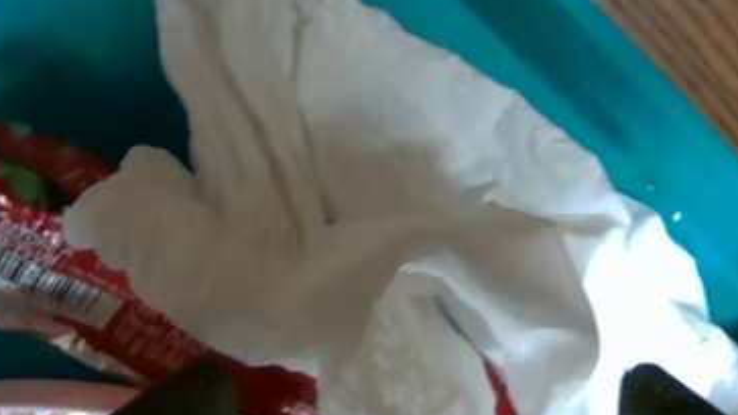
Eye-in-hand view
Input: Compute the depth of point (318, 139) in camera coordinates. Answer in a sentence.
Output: In this image, the depth of point (318, 139) is roughly 10.6 centimeters.
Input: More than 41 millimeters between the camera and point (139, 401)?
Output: Yes
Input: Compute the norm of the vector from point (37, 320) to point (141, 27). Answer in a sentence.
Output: Going straight from point (37, 320) to point (141, 27) covers 6.2 centimeters.
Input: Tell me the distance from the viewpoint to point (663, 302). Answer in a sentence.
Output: The distance from the camera to point (663, 302) is 14.6 centimeters.
